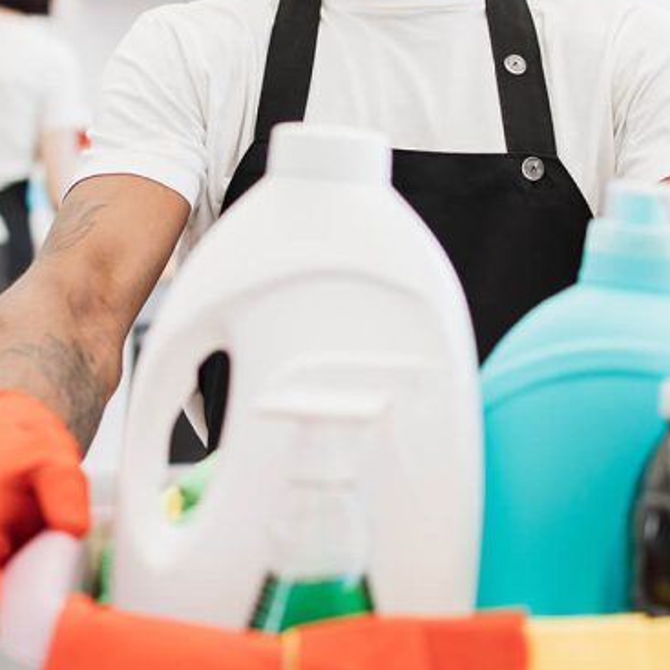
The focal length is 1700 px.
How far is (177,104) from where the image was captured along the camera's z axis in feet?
4.21

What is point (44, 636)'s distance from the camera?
73cm

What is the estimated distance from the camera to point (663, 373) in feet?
2.55

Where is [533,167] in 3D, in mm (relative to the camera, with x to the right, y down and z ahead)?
(150, -127, 1292)

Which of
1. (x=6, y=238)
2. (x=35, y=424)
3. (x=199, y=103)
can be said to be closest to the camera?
(x=35, y=424)

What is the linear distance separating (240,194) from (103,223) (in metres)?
0.12

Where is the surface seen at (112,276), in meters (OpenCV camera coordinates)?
(-0.16, -0.04, 1.19)

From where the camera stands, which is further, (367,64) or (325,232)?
(367,64)

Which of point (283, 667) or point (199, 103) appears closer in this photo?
point (283, 667)

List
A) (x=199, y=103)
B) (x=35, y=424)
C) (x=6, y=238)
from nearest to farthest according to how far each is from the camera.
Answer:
(x=35, y=424) < (x=199, y=103) < (x=6, y=238)

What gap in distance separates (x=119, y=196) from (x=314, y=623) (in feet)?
1.87

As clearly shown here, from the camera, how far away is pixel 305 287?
746 mm

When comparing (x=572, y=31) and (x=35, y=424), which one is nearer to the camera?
(x=35, y=424)

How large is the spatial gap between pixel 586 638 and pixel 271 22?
0.75 metres

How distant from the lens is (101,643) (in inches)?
26.9

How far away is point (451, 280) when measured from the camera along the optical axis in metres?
0.79

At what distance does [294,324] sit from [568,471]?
14 centimetres

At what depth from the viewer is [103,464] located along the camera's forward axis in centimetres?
404

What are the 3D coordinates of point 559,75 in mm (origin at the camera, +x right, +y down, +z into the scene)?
(173, -200, 1318)

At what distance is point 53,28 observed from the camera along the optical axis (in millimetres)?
4547

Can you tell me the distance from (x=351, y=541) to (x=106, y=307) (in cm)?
48

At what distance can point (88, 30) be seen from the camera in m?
4.59

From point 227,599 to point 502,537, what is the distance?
13 centimetres
